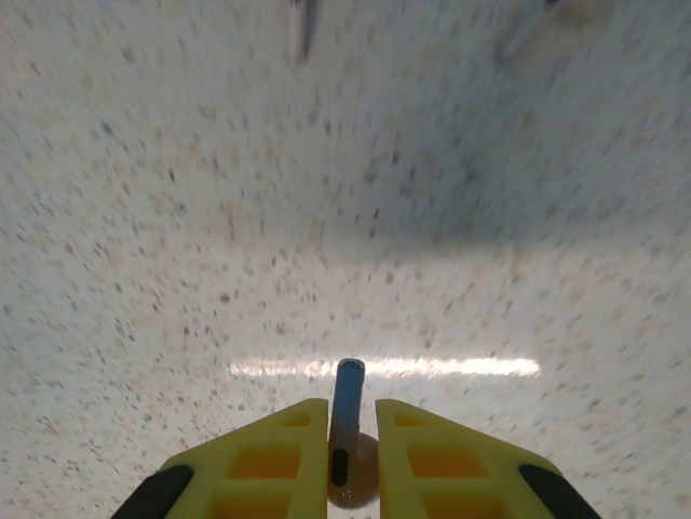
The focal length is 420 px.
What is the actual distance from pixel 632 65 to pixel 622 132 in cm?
1.8

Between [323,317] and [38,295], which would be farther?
[38,295]

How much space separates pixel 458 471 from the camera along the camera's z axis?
2.83 inches

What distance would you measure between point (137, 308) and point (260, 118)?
91mm

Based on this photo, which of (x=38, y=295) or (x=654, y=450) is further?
(x=38, y=295)

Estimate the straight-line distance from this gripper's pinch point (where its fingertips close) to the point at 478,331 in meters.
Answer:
0.07

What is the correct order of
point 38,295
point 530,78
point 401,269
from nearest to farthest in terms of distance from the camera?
point 530,78 → point 401,269 → point 38,295

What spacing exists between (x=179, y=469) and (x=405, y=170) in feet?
0.34

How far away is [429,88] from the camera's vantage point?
0.13 meters

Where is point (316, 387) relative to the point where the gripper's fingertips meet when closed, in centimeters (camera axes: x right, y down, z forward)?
(-1.3, 1.3, 6.8)

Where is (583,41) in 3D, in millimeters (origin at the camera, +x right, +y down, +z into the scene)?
(66, -62, 117)

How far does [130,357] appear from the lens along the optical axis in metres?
0.17

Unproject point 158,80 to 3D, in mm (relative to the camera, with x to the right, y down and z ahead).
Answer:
(-65, -63, 144)

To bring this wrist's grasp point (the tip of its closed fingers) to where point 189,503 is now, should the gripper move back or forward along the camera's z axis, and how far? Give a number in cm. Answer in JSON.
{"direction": "back", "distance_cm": 3.8}

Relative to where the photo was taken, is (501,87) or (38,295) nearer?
(501,87)

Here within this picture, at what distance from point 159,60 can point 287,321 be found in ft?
0.33

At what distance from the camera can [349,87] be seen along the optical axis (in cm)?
13.2

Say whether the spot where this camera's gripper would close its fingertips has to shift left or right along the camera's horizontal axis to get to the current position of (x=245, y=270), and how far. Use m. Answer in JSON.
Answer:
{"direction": "left", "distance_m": 0.038}

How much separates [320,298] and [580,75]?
106 millimetres

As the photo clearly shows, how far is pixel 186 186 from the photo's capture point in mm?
151

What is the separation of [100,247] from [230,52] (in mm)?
90

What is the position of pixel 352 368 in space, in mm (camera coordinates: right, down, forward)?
(1, 21, 84)

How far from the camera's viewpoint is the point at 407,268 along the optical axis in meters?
0.14

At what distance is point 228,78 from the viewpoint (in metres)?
0.14

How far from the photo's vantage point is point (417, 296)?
14.5 cm

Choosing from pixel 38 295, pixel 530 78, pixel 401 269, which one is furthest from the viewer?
pixel 38 295

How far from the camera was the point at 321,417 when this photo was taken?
0.08 metres
